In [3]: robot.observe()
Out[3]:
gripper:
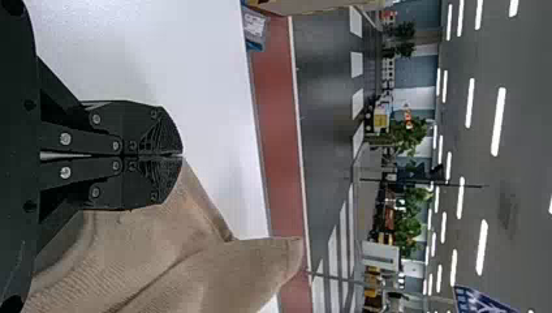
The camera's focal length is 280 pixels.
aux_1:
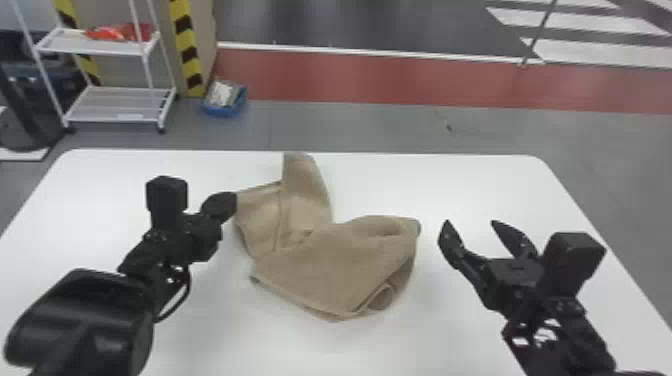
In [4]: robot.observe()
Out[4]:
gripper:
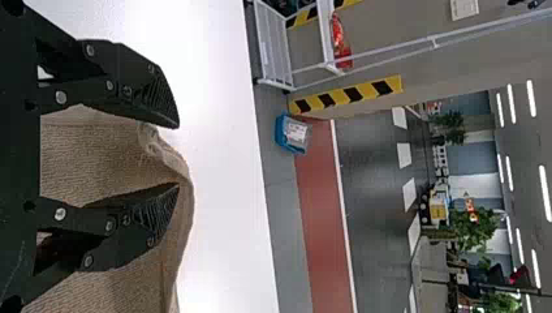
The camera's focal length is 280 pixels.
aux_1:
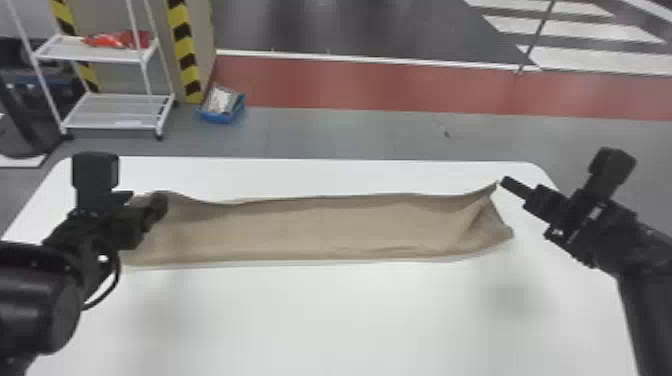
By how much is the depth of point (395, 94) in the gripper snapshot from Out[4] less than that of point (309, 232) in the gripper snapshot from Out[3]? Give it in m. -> 1.60 meters
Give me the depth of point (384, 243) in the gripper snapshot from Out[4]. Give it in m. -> Approximately 4.20 meters
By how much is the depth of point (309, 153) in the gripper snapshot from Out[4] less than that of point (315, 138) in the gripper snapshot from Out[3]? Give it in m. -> 1.29 meters
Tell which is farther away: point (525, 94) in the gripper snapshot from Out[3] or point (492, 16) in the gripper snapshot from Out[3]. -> Point (492, 16) in the gripper snapshot from Out[3]
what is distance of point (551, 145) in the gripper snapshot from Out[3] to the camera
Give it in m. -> Approximately 3.41 meters
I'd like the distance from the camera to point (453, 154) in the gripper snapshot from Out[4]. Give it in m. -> Approximately 13.00 meters
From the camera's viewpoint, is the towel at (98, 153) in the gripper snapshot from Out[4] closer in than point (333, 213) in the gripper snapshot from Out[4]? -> Yes
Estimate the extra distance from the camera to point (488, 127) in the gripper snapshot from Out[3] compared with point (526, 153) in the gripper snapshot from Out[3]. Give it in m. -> Approximately 1.67 meters
